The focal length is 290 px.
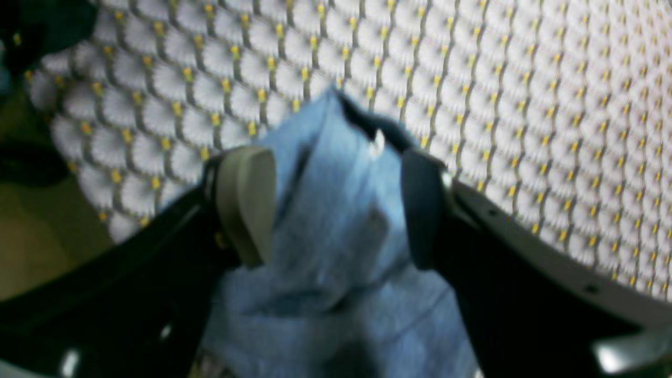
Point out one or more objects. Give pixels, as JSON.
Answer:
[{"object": "T-shirt", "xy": [341, 220]}]

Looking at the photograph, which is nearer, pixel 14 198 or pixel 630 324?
pixel 630 324

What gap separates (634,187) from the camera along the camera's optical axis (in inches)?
10.49

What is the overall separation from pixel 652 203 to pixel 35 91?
52.2 centimetres

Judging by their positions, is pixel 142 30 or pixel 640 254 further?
pixel 640 254

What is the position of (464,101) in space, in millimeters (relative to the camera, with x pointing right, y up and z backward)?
(111, 76, -248)

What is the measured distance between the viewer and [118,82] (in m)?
0.207

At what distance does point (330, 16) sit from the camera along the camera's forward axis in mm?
237

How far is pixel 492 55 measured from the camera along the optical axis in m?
0.256

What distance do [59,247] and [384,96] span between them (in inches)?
41.25

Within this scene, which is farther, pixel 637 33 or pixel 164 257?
pixel 637 33

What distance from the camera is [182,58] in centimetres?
21.5

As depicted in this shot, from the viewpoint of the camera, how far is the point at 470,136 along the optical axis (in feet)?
0.803

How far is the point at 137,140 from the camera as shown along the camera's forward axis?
20.5cm

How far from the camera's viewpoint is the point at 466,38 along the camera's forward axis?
0.254m

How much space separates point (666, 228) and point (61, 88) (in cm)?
52.5

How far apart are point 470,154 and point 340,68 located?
0.426 feet

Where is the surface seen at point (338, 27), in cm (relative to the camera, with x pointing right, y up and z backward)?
(0.1, 13.4, -23.8)
